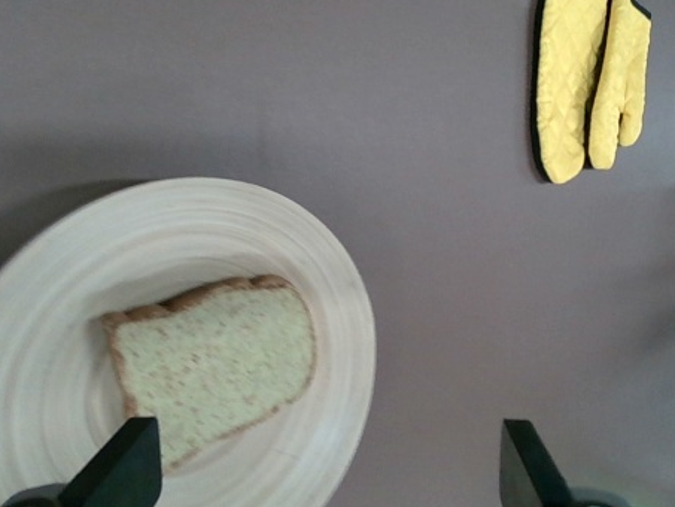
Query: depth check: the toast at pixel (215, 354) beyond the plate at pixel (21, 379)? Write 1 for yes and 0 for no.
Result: 1
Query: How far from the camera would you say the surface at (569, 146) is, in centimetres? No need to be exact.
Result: 67 centimetres
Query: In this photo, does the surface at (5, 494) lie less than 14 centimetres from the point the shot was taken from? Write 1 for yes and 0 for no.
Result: 0
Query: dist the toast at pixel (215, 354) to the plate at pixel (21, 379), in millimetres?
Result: 117 millimetres
